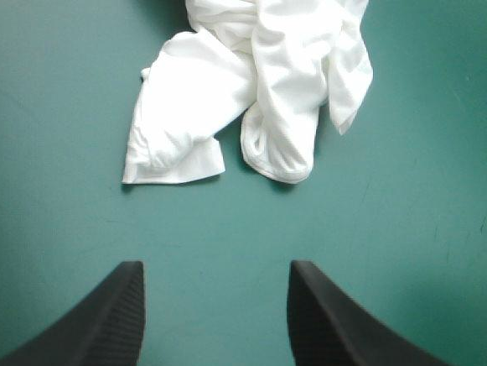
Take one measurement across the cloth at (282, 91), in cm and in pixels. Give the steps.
Real size ≈ 17.4 cm
Endpoints: (141, 91), (365, 91)
Size in pixels = 365 - 141 = 224 px
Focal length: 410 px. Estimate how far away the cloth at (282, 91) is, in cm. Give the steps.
Depth = focal length * real size / size in pixels = 410 * 17.4 / 224 = 31.8 cm
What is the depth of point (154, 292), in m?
0.261
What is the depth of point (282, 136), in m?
0.309
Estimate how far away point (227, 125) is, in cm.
33.1
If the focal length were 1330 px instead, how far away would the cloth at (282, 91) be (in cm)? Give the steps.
Depth = focal length * real size / size in pixels = 1330 * 17.4 / 224 = 103.3 cm
